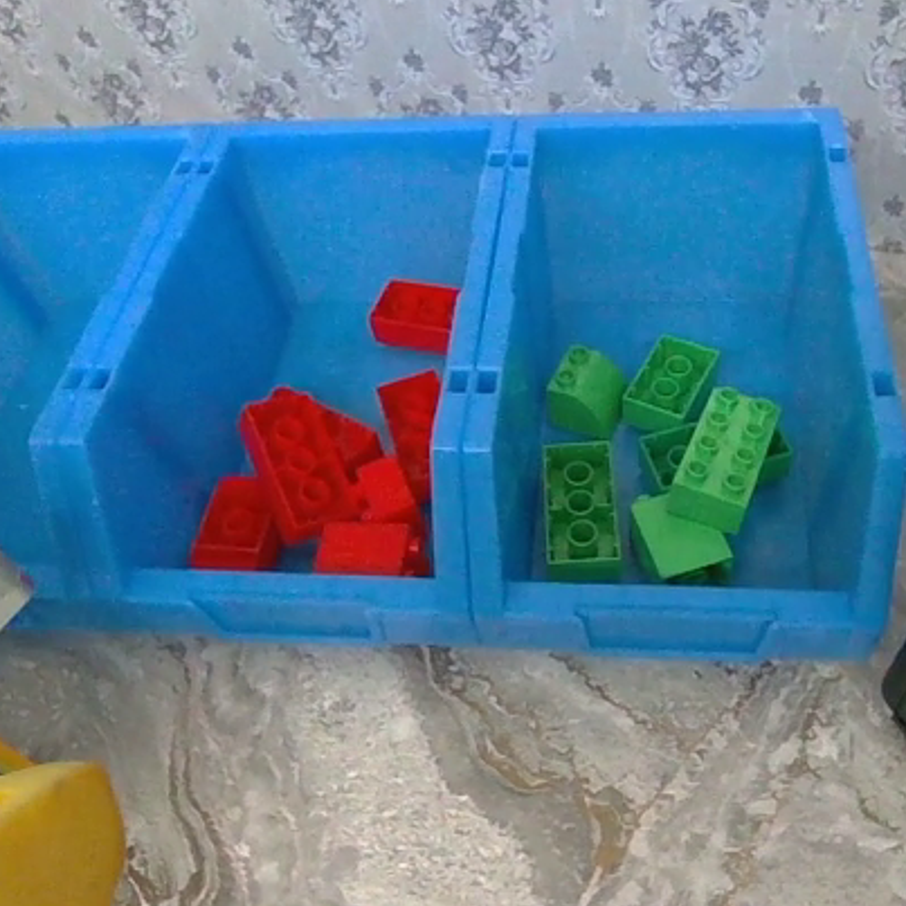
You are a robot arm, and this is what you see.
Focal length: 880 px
Q1. Does reaching the red lego at [414, 311] mean moving the hand left or right? Return JSON.
A1. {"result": "left"}

Q2. How far does the TCP still need to travel forward to reach the level of the red lego at [414, 311] (mm)? Return JSON.
A2. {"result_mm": 399}

